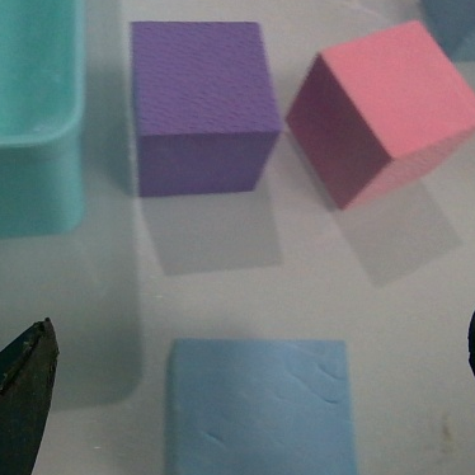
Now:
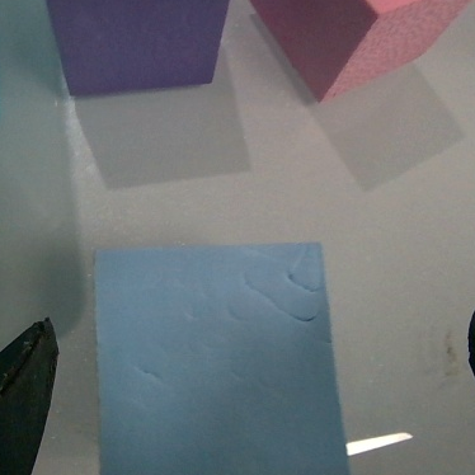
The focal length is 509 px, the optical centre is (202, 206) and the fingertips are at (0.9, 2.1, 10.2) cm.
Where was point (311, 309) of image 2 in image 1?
[336, 393]
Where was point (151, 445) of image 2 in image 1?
out of view
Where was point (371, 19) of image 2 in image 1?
[387, 160]
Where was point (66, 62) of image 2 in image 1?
[142, 175]
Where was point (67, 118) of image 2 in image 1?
[134, 213]
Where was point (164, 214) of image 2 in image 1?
[212, 298]
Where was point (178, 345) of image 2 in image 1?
[235, 416]
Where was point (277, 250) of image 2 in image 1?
[311, 345]
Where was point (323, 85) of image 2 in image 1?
[344, 199]
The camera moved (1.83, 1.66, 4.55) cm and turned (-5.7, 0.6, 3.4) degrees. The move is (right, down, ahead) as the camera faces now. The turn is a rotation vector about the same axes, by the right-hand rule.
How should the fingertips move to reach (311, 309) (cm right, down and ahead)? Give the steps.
Same point in image 1: (336, 393)
Lens distortion: small
Without the rotation = (336, 393) rotated by (5.7, -0.6, -3.4) degrees = (335, 329)
Disparity in x = 335 - 311 = 24 px
Pixels from centre = 335 - 202 = 133 px
Depth = (focal length · move right - pixels from centre · move ahead) / disparity = (509 · 1.83 - 133 · 4.55) / 24 = (931.47 - 605.15) / 24 = 326.32 / 24 = 13.6 cm
Right of the camera = (x - centre x) · depth / focal length = (311 - 202) · 13.6 / 509 = 2.9 cm
Down from the camera = (y - centre y) · depth / focal length = (309 - 206) · 13.6 / 509 = 2.8 cm
From the fingertips = (right, down, depth) - fingertips = (2.9, 2.8, 13.6) - (0.9, 2.1, 10.2) = (2.0, 0.7, 3.4) cm
Would the fingertips close on that exact spot? no
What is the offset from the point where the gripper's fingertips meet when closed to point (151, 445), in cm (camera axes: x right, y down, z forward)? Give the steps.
Same point in image 1: out of view, so can't triangulate
Depth by eye ≈ 11.5 cm
Right of the camera = (x - centre x) · depth / focal length = (151 - 202) · 11.5 / 509 = -1.2 cm
Down from the camera = (y - centre y) · depth / focal length = (445 - 206) · 11.5 / 509 = 5.4 cm
From the fingertips = (right, down, depth) - fingertips = (-1.2, 5.4, 11.5) - (0.9, 2.1, 10.2) = (-2.1, 3.3, 1.3) cm
Would the fingertips close on that exact spot? no
